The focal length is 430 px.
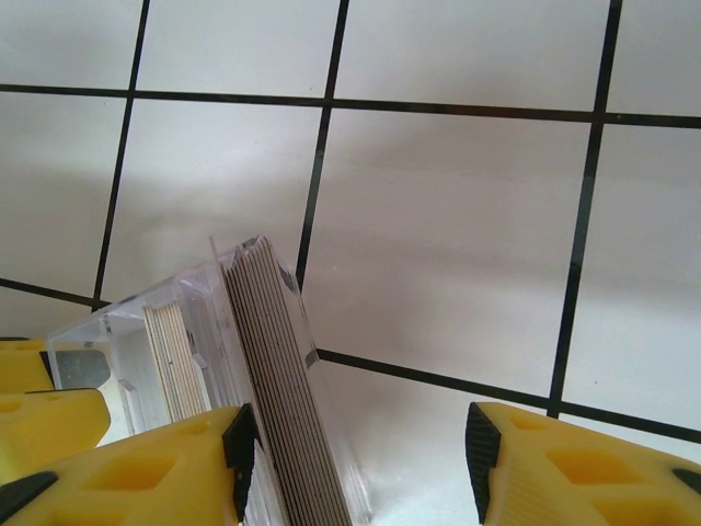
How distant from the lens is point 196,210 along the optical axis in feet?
0.621

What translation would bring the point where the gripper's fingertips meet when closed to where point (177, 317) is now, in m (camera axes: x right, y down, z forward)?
(-0.049, -0.021, 0.024)

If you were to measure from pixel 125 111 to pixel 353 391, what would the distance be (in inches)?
6.55

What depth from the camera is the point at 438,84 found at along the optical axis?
0.536ft

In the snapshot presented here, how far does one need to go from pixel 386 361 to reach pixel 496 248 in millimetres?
58

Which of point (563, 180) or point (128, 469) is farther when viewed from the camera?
point (563, 180)

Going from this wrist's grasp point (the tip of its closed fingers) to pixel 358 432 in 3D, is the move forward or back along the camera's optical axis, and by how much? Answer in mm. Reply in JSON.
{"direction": "forward", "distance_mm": 72}

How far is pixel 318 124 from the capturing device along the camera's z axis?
176 millimetres

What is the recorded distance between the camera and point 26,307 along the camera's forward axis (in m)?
0.213

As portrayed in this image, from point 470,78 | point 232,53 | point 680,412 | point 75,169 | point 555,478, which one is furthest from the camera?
point 75,169

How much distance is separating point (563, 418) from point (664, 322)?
4.5 centimetres

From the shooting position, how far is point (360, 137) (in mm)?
171

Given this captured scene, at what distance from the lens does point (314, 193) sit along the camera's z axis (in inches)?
6.88

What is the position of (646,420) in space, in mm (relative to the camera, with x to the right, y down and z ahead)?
(97, 50, 140)

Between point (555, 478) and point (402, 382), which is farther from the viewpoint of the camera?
point (402, 382)

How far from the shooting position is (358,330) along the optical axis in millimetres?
167

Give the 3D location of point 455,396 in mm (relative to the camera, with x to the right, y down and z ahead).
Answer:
(38, 46, 156)

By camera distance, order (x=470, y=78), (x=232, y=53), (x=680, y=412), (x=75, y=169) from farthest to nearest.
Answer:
(x=75, y=169) → (x=232, y=53) → (x=470, y=78) → (x=680, y=412)

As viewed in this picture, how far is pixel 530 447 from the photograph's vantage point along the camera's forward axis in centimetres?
6.8

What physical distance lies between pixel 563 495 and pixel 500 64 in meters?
0.148

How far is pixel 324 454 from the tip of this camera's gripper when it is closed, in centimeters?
2.3

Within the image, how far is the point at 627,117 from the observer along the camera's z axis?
0.146m

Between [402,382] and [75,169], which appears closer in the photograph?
[402,382]

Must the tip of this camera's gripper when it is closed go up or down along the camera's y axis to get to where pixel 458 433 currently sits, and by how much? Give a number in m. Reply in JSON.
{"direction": "down", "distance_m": 0.025}

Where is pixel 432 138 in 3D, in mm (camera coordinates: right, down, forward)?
(31, -49, 163)

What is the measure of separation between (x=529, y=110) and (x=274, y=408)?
13.2cm

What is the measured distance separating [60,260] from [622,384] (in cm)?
24.4
